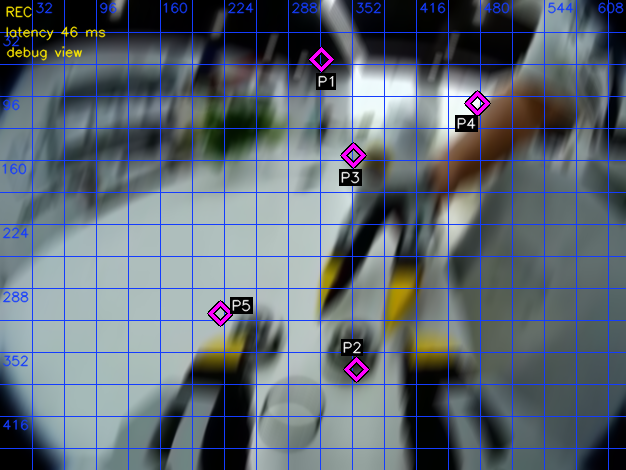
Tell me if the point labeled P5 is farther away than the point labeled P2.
Yep.

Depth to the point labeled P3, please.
About 19 centimetres.

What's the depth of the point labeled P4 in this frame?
About 335 centimetres.

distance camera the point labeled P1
About 413 centimetres.

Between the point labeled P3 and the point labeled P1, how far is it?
About 573 centimetres.

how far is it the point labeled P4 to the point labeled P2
About 581 centimetres.

